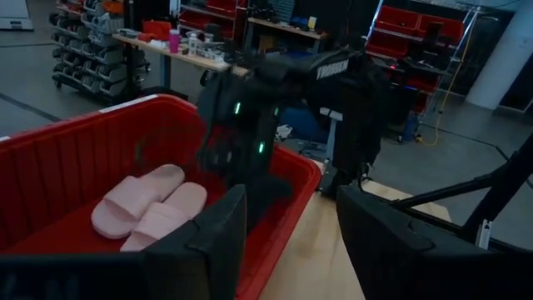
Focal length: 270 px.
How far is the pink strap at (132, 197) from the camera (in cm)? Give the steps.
True size ≈ 6.6 cm
Opposite edges: (124, 210), (142, 183)
Apparent size = √((142 − 124)² + (210 − 183)²) = 32 px
Distance = focal length × true size ÷ apparent size = 270 × 6.6 ÷ 32 = 55.7 cm
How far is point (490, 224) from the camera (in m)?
0.70
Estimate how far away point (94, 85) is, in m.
2.73
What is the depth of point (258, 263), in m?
0.35
